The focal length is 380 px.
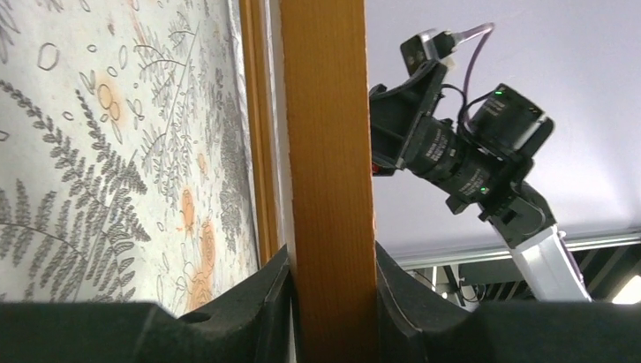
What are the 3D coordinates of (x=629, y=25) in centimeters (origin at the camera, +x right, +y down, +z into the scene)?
(48.8, -24.7, 57.6)

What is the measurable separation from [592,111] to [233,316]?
0.813 meters

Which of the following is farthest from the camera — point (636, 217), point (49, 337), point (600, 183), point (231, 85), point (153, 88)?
point (636, 217)

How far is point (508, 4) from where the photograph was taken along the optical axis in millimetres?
551

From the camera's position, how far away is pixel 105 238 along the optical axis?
4.66 inches

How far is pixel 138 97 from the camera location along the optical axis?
0.507 ft

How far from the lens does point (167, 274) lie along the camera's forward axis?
163 mm

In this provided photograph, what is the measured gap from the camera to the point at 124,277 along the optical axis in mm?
127

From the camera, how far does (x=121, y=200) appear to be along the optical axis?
0.131m

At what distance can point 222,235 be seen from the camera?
26.7 cm

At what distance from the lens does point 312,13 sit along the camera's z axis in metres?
0.083

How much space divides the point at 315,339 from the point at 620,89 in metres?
0.798

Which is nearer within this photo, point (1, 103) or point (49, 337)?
point (49, 337)

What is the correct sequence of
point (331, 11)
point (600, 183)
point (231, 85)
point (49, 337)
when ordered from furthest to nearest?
point (600, 183) > point (231, 85) > point (331, 11) > point (49, 337)

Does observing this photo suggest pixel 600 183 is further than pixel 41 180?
Yes

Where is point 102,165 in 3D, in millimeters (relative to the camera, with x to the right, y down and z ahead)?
(-68, -5, 122)

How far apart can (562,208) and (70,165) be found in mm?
966

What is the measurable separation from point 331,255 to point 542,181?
0.837m

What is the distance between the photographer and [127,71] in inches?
5.77

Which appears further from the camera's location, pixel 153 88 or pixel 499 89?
pixel 499 89

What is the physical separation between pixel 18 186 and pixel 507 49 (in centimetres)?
66.2

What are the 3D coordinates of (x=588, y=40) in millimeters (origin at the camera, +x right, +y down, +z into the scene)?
(431, -227, 589)
